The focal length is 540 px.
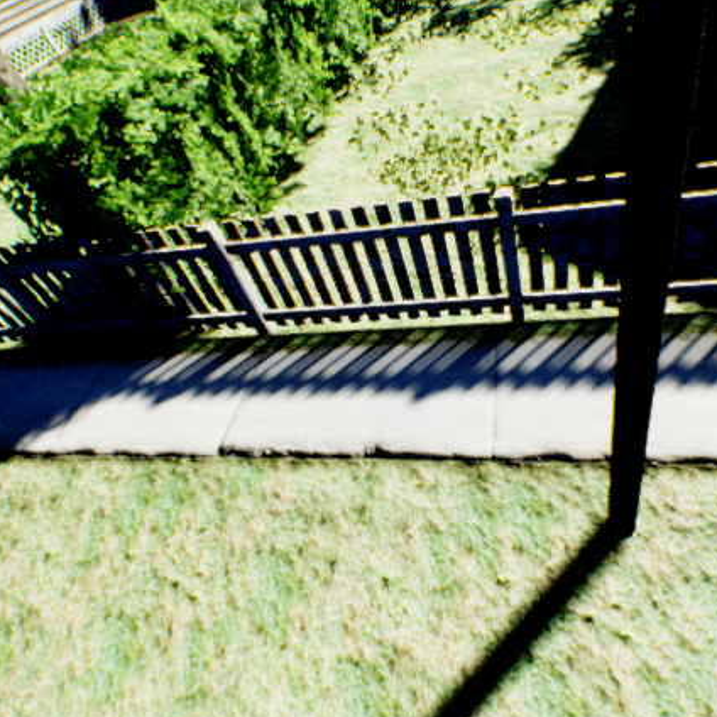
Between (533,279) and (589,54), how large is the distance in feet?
20.1

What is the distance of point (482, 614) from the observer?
3081 millimetres

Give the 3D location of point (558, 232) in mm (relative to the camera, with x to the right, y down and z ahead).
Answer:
(1554, -974, 3990)

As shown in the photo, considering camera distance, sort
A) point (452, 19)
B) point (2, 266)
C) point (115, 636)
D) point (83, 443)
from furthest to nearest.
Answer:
point (452, 19)
point (2, 266)
point (83, 443)
point (115, 636)

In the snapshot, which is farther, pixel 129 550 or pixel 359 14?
pixel 359 14

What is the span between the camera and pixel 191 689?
11.0 feet

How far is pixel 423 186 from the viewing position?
22.0 ft

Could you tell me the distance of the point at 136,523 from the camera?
14.2 ft

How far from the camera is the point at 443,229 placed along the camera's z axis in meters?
4.17

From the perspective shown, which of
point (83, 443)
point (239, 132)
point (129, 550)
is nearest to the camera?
point (129, 550)

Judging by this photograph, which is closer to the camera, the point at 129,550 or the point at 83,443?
the point at 129,550

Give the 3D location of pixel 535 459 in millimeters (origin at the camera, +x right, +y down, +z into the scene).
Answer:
(1236, 690, 3641)

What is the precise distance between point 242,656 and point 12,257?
448 cm

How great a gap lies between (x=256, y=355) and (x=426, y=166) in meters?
3.65

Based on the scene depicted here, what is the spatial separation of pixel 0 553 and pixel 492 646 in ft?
12.5

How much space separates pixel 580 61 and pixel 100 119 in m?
7.14

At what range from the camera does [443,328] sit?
188 inches

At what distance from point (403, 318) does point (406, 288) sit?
0.48m

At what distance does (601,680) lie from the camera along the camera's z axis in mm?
2683

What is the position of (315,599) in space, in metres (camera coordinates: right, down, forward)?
(-0.25, 1.50, 3.47)

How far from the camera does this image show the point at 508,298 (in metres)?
4.47

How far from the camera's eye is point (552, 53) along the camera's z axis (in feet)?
28.4

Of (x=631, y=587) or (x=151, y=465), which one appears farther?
(x=151, y=465)
